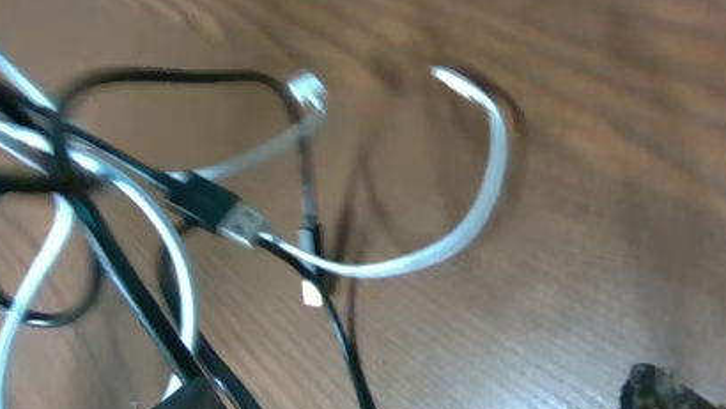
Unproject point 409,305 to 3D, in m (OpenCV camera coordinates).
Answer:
(0.022, 0.047, 0.267)

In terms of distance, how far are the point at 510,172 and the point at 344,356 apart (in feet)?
0.401

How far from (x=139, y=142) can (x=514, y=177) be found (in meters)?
0.321

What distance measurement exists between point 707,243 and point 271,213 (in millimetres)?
230

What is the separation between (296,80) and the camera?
35.2 centimetres

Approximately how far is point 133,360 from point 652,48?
14.56 inches

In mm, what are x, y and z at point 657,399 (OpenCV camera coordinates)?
(43, 28, 79)

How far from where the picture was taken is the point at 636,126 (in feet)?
0.710

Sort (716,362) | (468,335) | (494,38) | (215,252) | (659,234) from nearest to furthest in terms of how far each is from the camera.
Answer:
(716,362) < (659,234) < (468,335) < (494,38) < (215,252)

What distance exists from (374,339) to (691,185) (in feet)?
0.510

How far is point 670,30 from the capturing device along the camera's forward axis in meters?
0.215

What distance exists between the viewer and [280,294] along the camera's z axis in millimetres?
325

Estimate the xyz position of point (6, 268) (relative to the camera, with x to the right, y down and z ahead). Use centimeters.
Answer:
(-34.0, 6.2, 57.3)

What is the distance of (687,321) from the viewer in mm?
191

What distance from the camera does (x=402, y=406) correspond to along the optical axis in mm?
259

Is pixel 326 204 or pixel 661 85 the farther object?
pixel 326 204

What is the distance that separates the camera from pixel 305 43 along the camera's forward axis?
1.160 ft

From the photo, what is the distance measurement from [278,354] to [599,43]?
0.223 metres

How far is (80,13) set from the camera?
0.579m

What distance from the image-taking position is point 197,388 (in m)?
0.089

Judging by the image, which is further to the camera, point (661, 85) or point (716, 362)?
point (661, 85)

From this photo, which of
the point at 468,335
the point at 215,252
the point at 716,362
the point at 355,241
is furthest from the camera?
the point at 215,252

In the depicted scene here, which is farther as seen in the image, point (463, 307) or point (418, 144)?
point (418, 144)
